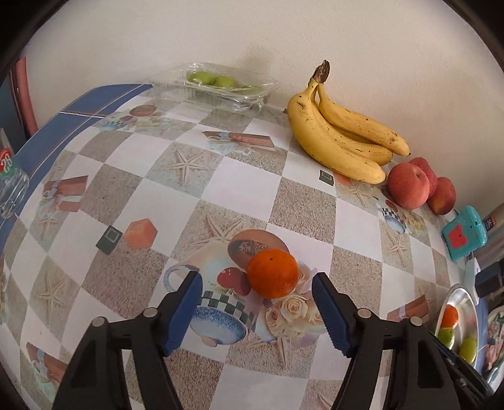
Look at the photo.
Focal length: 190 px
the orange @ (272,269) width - 0.035 m
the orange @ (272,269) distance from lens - 0.124 m
